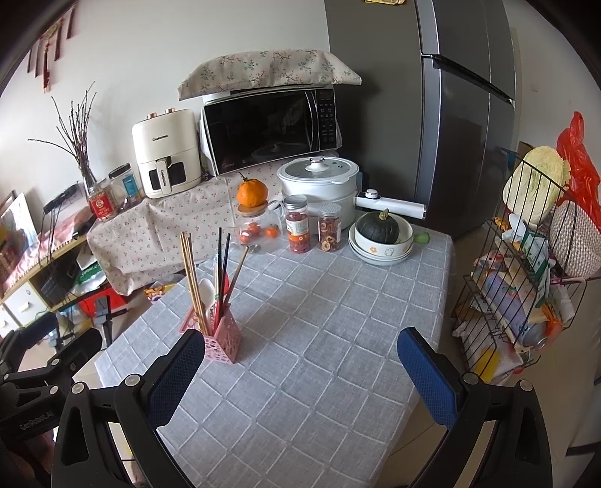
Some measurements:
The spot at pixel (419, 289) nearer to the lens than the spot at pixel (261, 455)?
No.

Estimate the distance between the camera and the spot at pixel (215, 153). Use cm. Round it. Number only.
62

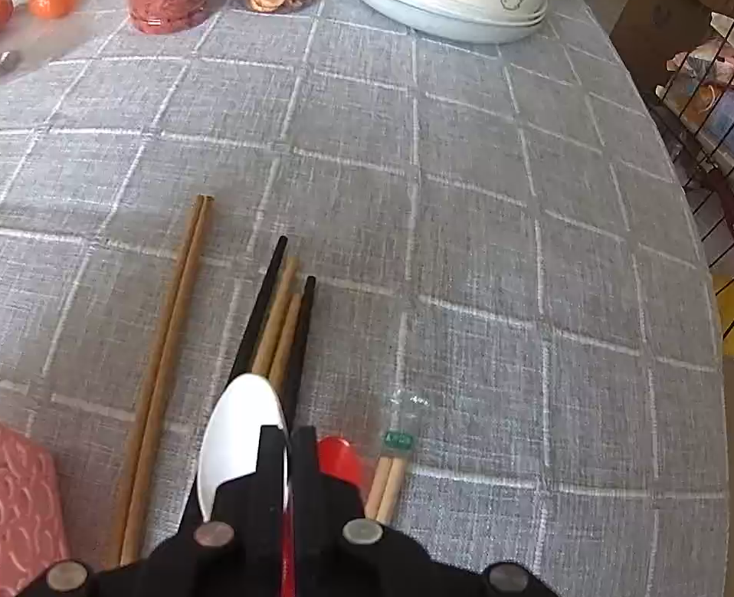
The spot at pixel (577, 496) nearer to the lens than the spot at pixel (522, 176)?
Yes.

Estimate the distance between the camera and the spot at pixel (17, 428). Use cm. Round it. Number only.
14

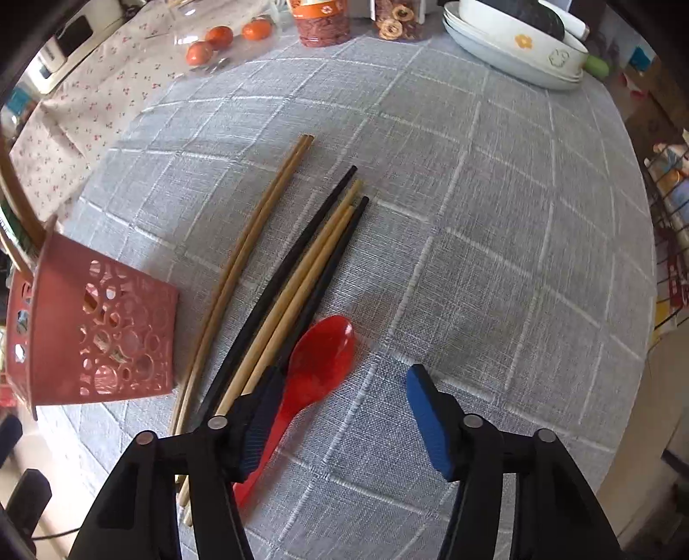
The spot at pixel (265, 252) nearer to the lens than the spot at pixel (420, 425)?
No.

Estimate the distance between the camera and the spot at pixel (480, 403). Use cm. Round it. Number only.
12

